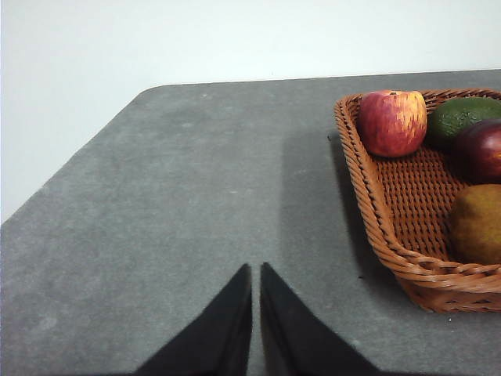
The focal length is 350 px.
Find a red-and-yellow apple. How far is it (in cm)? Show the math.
Pixel: (392, 115)
Opposite edges: (391, 90), (391, 157)
Span in the image = 157 − 90 = 67 px
Actual span ≈ 6.8 cm
Depth = focal length × actual span ÷ span in the image = 350 × 6.8 ÷ 67 = 35.5 cm
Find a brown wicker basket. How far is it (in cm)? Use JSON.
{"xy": [405, 193], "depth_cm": 33.7}
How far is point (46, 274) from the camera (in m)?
0.294
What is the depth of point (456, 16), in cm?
62.7
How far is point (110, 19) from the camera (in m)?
0.672
